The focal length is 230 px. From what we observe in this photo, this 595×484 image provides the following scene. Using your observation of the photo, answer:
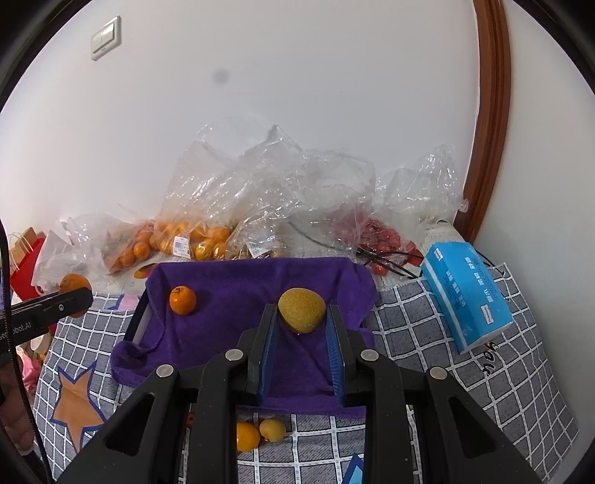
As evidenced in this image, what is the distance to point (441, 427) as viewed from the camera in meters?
0.040

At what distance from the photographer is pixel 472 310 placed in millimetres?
214

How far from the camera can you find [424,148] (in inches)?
15.34

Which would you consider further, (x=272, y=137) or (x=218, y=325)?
(x=272, y=137)

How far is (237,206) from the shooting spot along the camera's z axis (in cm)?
38.2

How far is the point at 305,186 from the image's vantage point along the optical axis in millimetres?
298

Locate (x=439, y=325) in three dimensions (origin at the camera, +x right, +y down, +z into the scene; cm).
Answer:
(18.2, 9.5, 25.5)

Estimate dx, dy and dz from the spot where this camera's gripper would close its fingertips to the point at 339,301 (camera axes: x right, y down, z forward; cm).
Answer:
(4.9, 2.8, 17.2)

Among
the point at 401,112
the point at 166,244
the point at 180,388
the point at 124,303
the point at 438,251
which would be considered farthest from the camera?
the point at 166,244

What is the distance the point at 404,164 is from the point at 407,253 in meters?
0.191

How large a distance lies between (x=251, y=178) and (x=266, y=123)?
11.0cm

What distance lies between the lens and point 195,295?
0.309m

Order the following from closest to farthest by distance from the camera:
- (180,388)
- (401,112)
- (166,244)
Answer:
1. (180,388)
2. (401,112)
3. (166,244)

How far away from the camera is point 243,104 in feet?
1.082

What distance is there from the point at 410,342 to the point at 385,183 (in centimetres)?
29.9

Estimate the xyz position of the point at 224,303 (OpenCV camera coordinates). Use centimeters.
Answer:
(-11.6, 7.4, 32.0)

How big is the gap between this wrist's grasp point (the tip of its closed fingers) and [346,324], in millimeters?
157

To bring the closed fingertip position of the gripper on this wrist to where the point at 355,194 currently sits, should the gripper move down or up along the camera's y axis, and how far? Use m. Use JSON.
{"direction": "up", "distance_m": 0.111}

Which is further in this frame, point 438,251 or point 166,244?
point 166,244

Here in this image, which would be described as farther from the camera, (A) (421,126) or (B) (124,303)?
(A) (421,126)

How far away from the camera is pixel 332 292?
0.315 m

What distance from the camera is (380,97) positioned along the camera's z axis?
32.7 cm

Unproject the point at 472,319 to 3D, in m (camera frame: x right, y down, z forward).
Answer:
(0.203, 0.079, 0.210)

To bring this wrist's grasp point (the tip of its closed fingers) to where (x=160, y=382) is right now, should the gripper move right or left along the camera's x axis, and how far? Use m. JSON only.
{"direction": "left", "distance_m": 0.047}

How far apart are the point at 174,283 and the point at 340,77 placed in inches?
17.75

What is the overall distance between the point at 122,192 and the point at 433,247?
25.23 inches

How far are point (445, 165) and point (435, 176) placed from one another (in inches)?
1.22
